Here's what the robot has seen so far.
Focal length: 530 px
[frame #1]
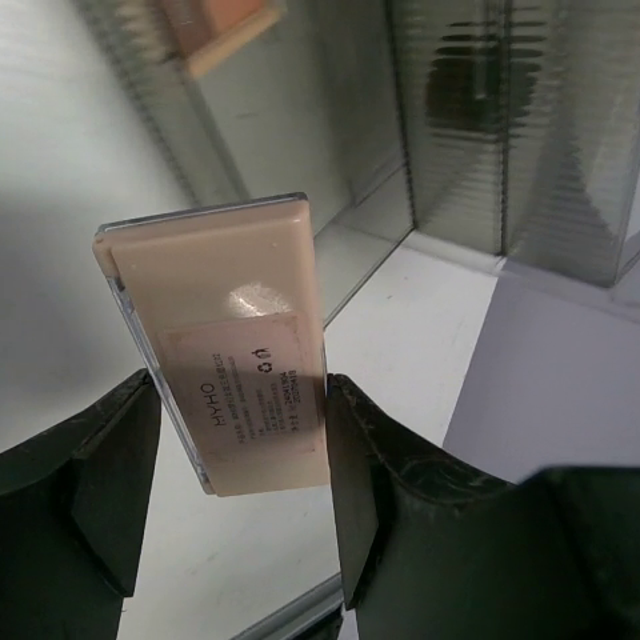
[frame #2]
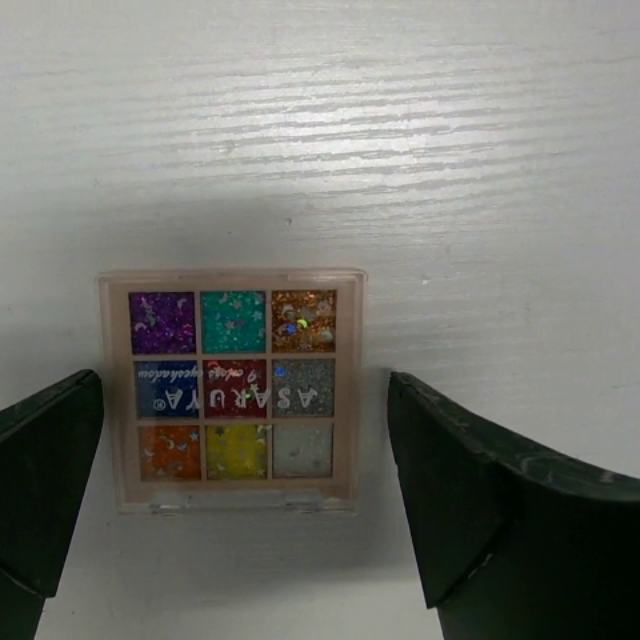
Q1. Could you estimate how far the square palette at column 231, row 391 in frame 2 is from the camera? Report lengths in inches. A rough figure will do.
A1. Around 6in

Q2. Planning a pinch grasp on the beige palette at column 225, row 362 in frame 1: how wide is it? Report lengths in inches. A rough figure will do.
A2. Around 2in

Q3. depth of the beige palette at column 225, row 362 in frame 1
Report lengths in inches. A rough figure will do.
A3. Around 5in

